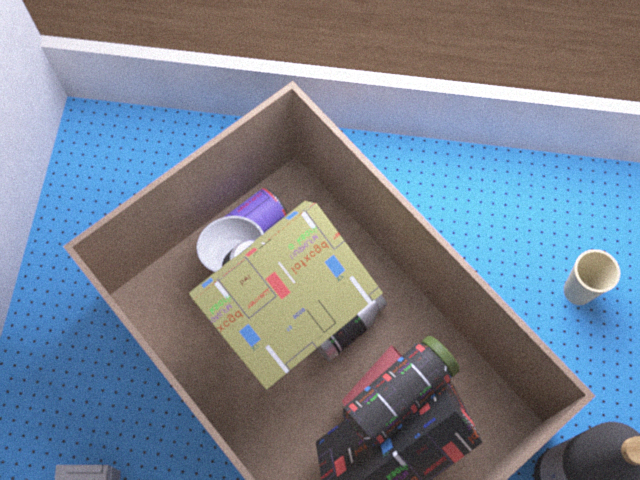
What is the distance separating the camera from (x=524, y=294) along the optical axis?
52.21 inches

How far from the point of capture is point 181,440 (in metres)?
1.24

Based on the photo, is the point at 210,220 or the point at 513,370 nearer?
the point at 513,370

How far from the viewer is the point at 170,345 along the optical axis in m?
1.29

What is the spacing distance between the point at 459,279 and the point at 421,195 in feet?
0.89

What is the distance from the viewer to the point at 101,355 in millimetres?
1289

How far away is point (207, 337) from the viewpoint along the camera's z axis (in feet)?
4.25

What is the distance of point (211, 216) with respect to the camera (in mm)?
1360

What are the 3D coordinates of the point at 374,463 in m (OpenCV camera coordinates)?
(0.069, 0.283, 1.053)

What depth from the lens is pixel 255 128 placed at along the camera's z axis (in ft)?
4.03

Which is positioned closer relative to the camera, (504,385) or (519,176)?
(504,385)

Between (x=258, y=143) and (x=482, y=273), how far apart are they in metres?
0.41

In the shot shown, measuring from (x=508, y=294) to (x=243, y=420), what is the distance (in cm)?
46.1

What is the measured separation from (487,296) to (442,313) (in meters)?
0.21

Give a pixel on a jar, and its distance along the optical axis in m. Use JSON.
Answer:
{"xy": [401, 391], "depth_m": 1.050}

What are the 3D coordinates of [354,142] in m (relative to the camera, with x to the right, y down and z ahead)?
(0.059, -0.167, 1.424)

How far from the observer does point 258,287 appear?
1.09m
